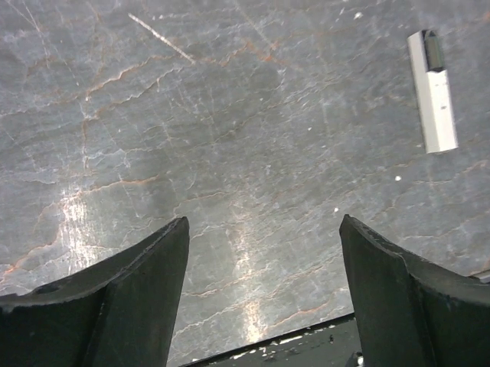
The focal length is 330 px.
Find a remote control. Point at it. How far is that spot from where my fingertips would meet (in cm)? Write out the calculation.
Where the fingertips would meet: at (265, 227), depth ≈ 14.9 cm
Remote control: at (433, 92), depth ≈ 40.9 cm
Forward = object depth - fingertip depth = 40.9 - 14.9 = 26.0 cm
Right of the fingertips ≈ 20.6 cm
Down from the fingertips ≈ -13.4 cm
Total distance = sqrt(forward^2 + right^2 + down^2) = sqrt(26.0^2 + 20.6^2 + (-13.4)^2) = 35.8 cm
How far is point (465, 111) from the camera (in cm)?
45.9
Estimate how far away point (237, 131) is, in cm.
33.7
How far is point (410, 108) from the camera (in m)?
0.423
